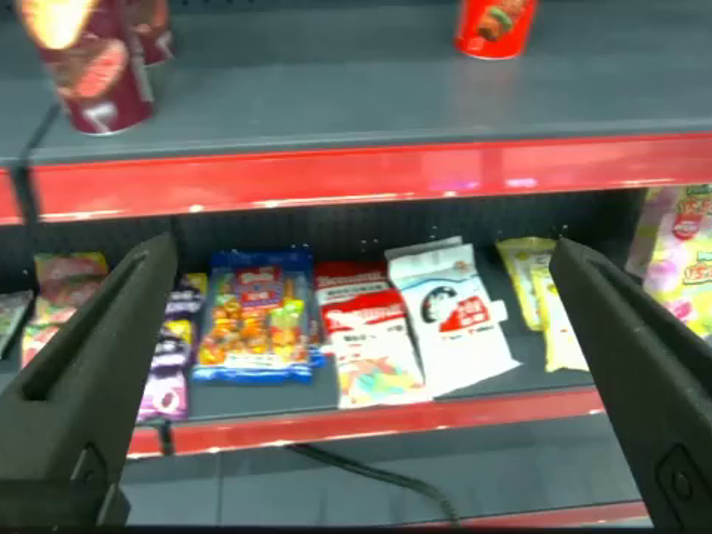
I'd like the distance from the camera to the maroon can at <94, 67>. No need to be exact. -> approximately 34 centimeters
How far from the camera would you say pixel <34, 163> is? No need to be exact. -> approximately 35 centimeters
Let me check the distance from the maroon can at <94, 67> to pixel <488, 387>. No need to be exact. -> approximately 61 centimeters
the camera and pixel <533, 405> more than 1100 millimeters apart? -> no
